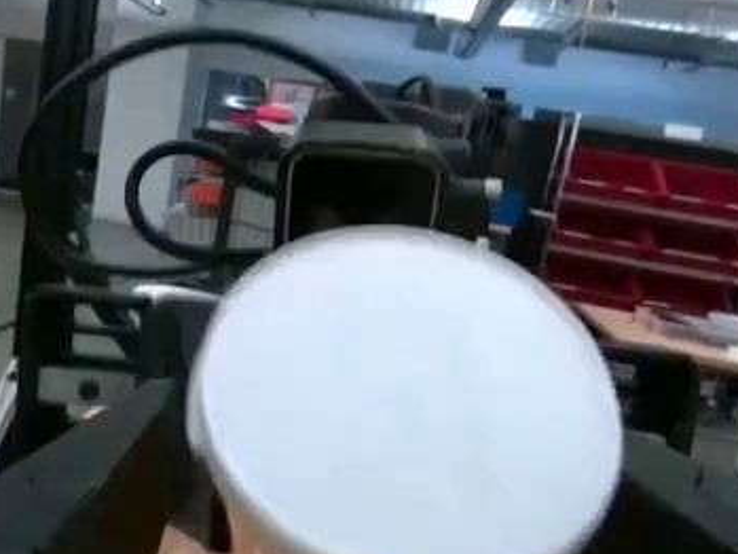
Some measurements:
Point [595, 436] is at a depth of 0.074 metres.
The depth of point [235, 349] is 0.072 metres.
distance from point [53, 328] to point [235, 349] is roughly 0.141 metres
